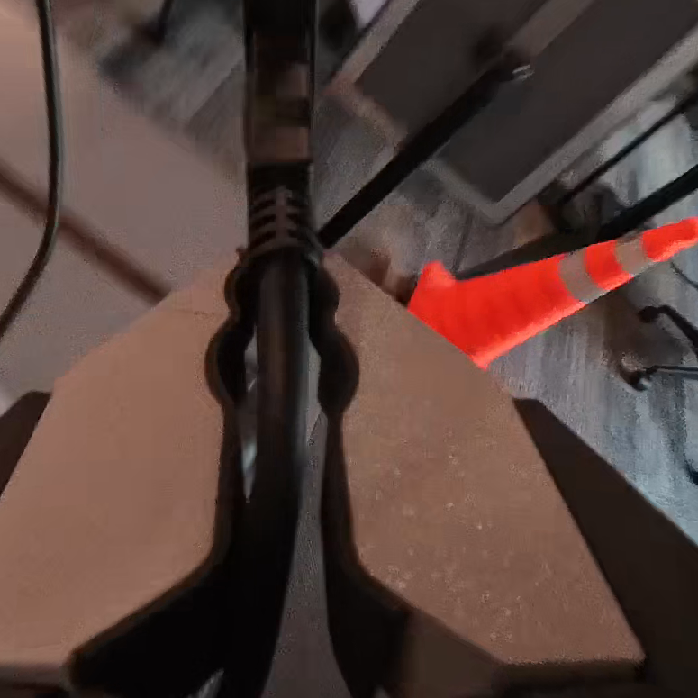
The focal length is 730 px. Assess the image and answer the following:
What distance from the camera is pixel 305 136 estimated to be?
0.124m

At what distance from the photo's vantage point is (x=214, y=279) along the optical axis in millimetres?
123

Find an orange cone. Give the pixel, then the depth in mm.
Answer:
(544, 294), 1703 mm

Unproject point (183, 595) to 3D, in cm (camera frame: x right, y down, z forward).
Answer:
(-1.6, 2.3, 6.9)

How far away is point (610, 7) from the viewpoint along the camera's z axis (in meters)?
0.636

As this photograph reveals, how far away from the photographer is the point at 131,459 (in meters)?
0.084

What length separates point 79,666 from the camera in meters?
0.063

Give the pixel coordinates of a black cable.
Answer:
(277, 397)

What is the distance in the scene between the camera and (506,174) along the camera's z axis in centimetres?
76.1

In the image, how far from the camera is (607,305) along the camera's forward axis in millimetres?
2714

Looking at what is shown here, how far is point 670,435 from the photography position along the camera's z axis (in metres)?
2.580
